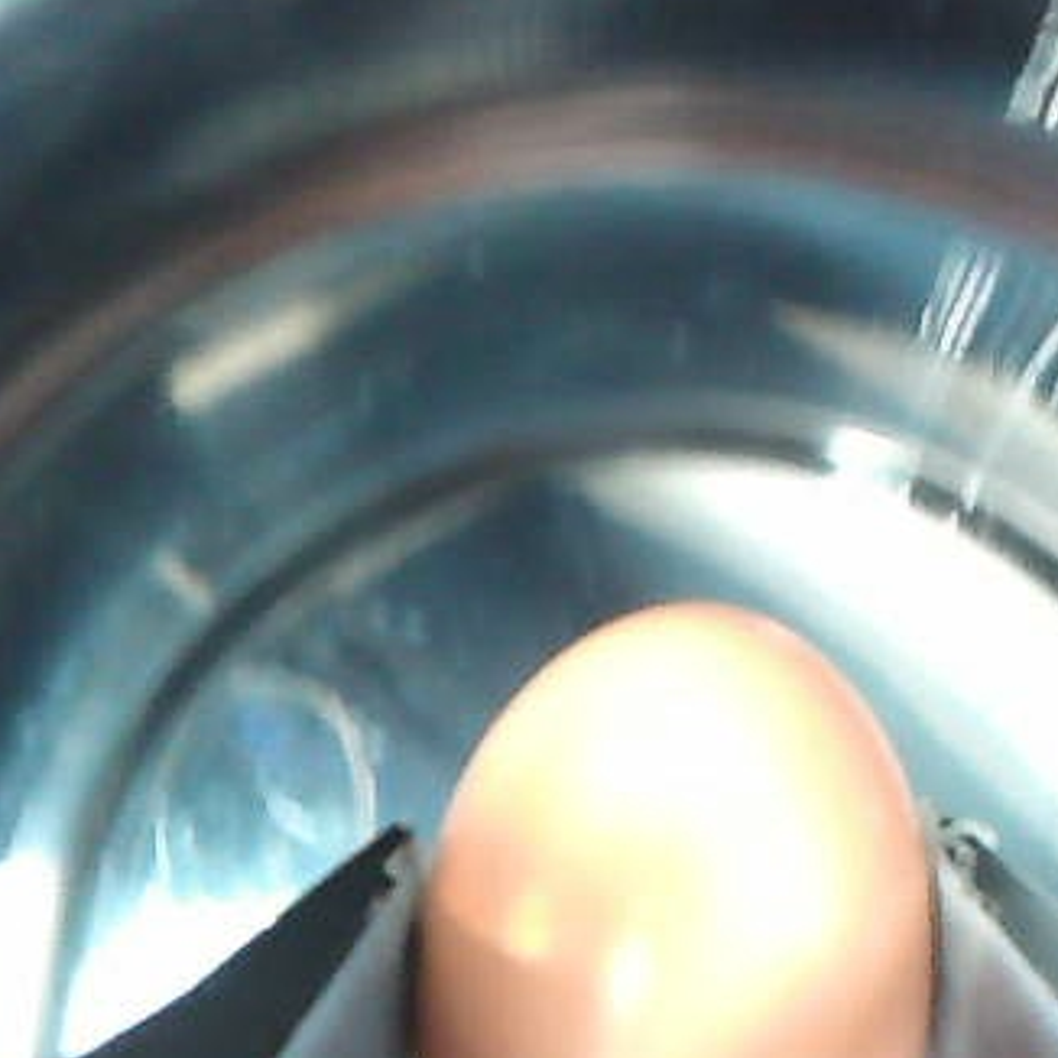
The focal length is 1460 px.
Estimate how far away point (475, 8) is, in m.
0.120
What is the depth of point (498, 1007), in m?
0.107
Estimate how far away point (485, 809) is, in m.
0.115
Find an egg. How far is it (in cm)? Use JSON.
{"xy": [676, 981], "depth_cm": 10.3}
